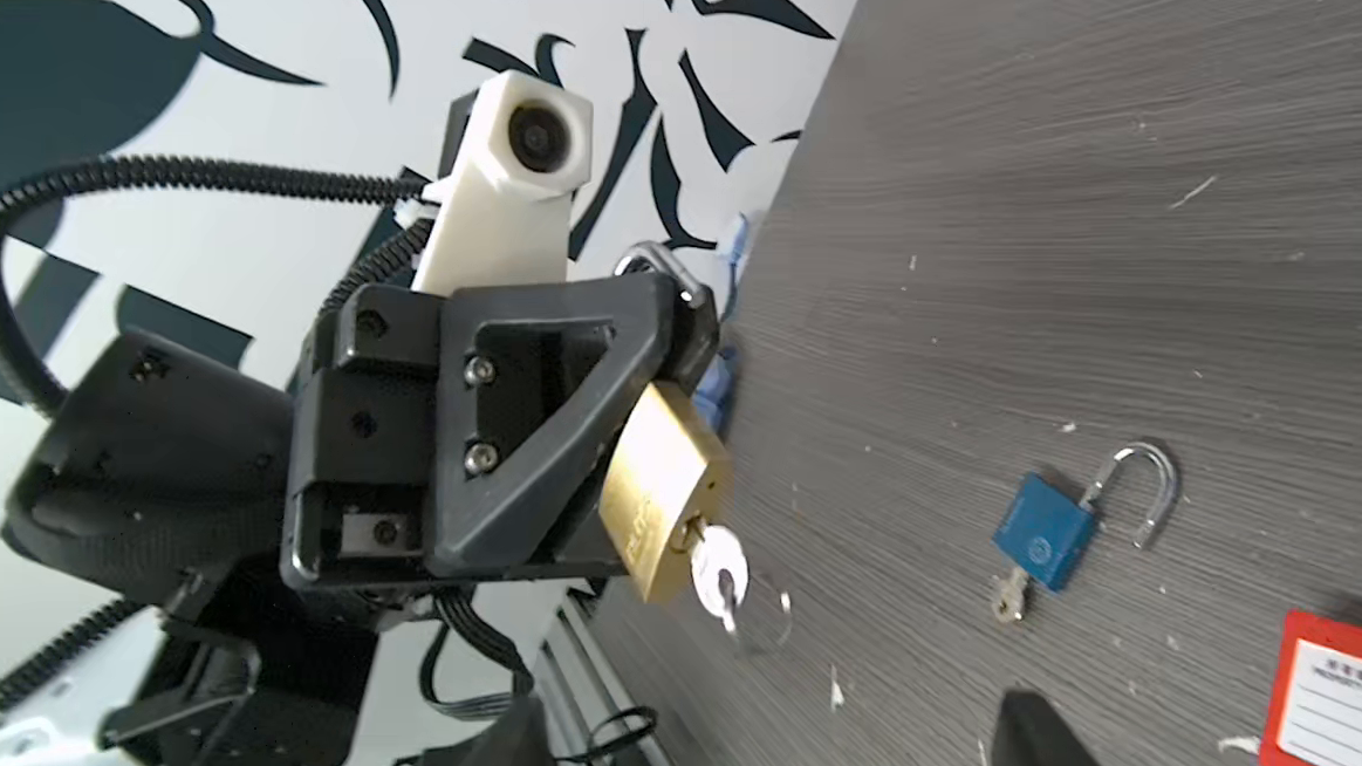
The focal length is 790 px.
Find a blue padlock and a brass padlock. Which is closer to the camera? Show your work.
Blue padlock: pixel (1051, 526), depth ≈ 33.6 cm
Brass padlock: pixel (668, 463), depth ≈ 15.9 cm
Compare the depths: 15.9 < 33.6
Closer: brass padlock
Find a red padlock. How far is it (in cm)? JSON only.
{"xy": [1355, 740], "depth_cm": 21.9}
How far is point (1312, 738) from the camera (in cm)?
22.7
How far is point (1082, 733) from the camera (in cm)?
30.1
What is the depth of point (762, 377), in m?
0.62
